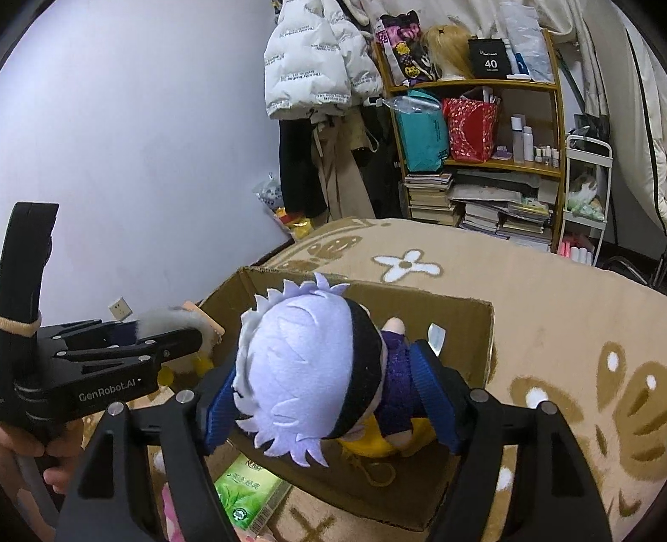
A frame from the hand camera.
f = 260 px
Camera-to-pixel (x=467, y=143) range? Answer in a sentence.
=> That's 0.812 m.
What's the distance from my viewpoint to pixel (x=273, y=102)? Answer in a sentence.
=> I'd say 0.731 m.
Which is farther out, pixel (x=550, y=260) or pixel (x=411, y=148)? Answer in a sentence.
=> Pixel (x=411, y=148) is further.
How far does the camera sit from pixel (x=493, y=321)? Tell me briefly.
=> Maybe 0.138 m.
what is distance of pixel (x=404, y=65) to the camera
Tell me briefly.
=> Maybe 0.747 m.
